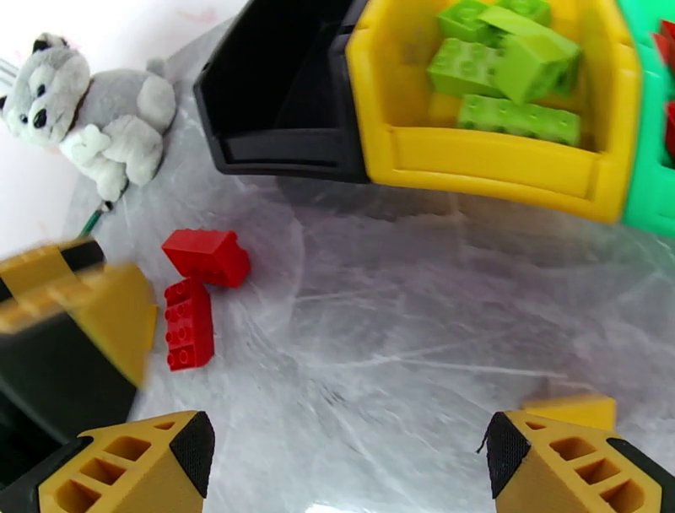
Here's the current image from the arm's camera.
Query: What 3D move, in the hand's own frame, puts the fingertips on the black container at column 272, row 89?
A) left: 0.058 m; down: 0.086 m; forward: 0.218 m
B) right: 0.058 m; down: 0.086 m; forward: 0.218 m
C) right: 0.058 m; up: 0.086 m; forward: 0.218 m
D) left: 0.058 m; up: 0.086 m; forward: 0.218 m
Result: D)
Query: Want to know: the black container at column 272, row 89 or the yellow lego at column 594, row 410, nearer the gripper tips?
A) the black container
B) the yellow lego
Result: B)
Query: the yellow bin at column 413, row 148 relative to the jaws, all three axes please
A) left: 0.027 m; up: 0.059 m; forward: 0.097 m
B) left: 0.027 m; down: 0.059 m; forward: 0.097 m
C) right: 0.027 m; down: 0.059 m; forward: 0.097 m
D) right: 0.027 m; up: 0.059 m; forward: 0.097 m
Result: D)
